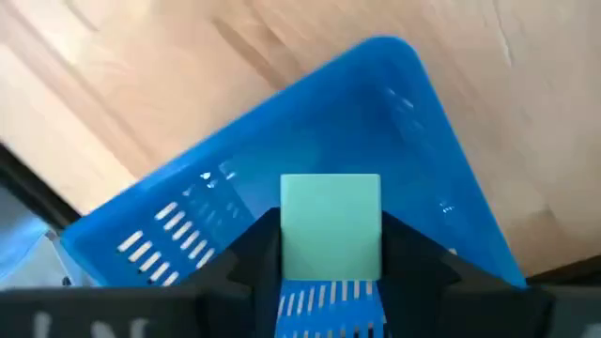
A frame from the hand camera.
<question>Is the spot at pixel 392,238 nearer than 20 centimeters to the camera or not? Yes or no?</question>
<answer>yes</answer>
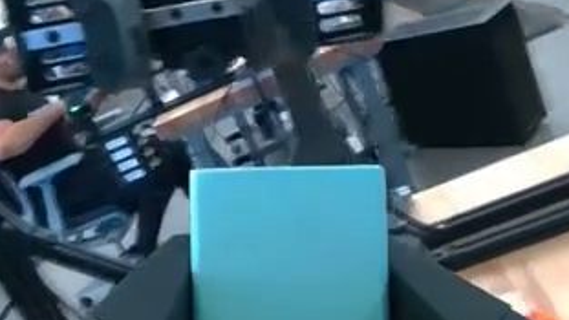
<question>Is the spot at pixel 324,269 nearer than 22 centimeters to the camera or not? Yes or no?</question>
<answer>yes</answer>
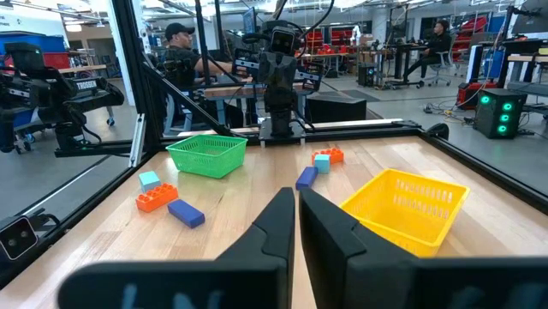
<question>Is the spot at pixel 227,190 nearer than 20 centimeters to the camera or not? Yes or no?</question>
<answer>no</answer>
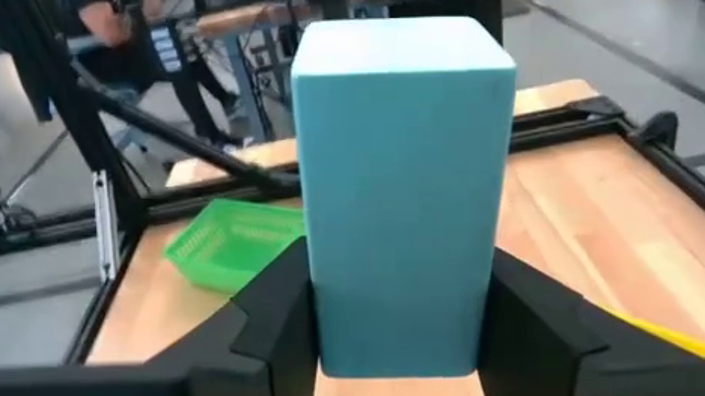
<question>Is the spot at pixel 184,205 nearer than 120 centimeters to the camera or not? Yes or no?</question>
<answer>yes</answer>
